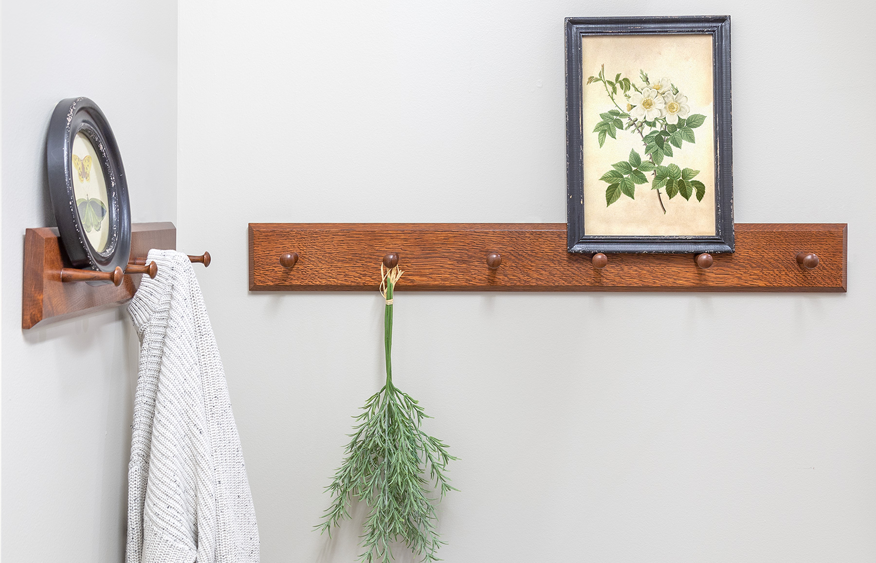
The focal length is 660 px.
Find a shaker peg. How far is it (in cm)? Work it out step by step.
Location: (92, 275)
Endpoints: (61, 274), (123, 277)
Apparent size = √((123 − 61)² + (277 − 274)²) = 62 px
Real size ≈ 6.9 cm
Distance = focal length × real size / apparent size = 660 × 6.9 / 62 = 73.5 cm
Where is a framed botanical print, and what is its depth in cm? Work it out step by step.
Location: (648, 135)
Endpoints: (645, 17), (652, 250)
Apparent size = √((652 − 645)² + (250 − 17)²) = 233 px
Real size ≈ 36.7 cm
Distance = focal length × real size / apparent size = 660 × 36.7 / 233 = 104.0 cm
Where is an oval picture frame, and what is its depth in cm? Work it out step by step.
Location: (87, 174)
Endpoints: (72, 99), (103, 270)
Apparent size = √((103 − 72)² + (270 − 99)²) = 174 px
Real size ≈ 20.1 cm
Distance = focal length × real size / apparent size = 660 × 20.1 / 174 = 76.2 cm
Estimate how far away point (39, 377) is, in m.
0.708
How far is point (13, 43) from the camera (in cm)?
67.4
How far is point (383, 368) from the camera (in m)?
1.058
